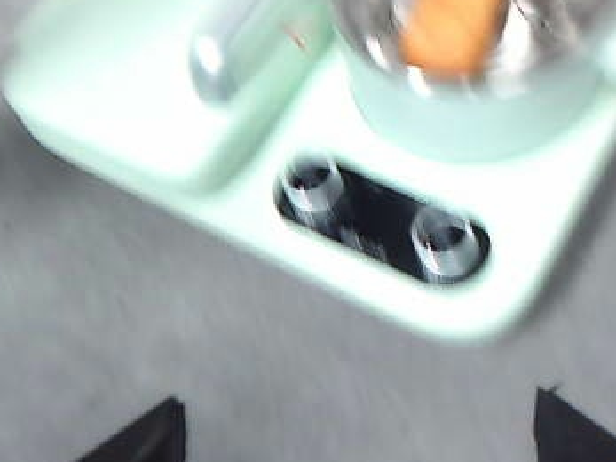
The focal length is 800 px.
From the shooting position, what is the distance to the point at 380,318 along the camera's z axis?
0.486 metres

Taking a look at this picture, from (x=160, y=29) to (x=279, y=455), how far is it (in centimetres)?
26.7

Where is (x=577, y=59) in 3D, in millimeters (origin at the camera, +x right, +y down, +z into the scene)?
(132, -84, 386)

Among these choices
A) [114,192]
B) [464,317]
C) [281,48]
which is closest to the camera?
[464,317]

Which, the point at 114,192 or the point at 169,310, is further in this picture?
the point at 114,192

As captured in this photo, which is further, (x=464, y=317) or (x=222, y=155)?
(x=222, y=155)

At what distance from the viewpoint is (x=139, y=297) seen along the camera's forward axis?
523 millimetres

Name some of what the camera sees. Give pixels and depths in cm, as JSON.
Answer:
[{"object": "steamer", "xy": [483, 93], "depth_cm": 38.7}, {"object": "orange-brown potato", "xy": [460, 4], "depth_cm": 40.9}]

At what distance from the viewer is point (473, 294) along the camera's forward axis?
16.71 inches

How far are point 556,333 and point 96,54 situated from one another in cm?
32.5

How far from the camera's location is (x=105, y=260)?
0.540 metres

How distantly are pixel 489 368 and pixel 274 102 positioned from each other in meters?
0.203

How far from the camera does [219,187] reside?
1.578 ft

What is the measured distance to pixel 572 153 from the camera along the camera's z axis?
448 mm

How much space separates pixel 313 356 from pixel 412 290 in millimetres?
86

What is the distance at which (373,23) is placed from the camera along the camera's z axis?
1.438 ft

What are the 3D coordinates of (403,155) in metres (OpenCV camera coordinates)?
(0.056, -0.044, 0.468)

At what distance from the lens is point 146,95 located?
1.581 feet
